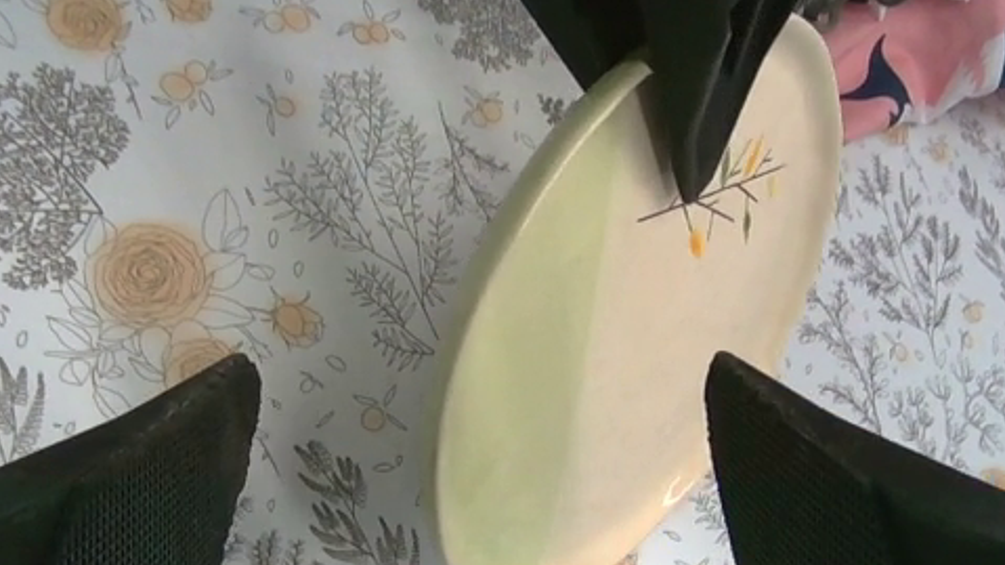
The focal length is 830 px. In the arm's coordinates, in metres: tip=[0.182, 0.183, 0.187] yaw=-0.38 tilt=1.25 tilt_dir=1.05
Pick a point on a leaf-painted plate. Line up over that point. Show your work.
Leaf-painted plate: pixel (605, 293)
Where the gripper would land: (300, 467)
Offset right in the image: about 0.060 m
Offset up in the image: about 0.039 m
Image right, in the arm's axes = (cos(yaw), sin(yaw)) = (cos(-0.38), sin(-0.38)) = (0.929, -0.371)
Image up, in the arm's axes = (-sin(yaw), cos(yaw)) = (0.371, 0.929)
Move = offset right * image right + offset up * image up = 0.060 * (0.929, -0.371) + 0.039 * (0.371, 0.929) = (0.070, 0.014) m
New position = tip + move = (0.182, 0.183) + (0.070, 0.014) = (0.252, 0.197) m
Length of the move = sqrt(0.070^2 + 0.014^2) = 0.071 m
Already lined up (within 0.02 m)? 0.071 >= 0.02, so no
